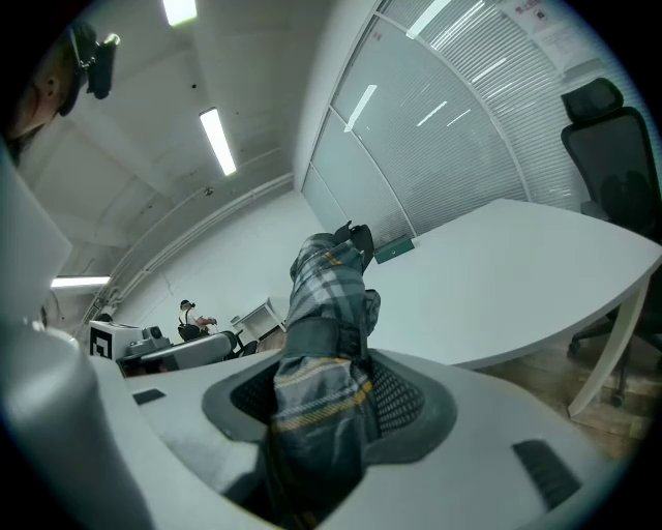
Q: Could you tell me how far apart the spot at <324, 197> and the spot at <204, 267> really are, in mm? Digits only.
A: 2800
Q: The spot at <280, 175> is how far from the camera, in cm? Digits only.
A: 313.6
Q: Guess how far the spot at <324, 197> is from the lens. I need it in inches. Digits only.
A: 102.0
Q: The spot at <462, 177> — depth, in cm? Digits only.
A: 81.7
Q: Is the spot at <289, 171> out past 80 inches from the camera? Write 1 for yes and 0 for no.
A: 1
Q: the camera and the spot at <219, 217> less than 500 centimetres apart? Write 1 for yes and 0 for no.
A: 1
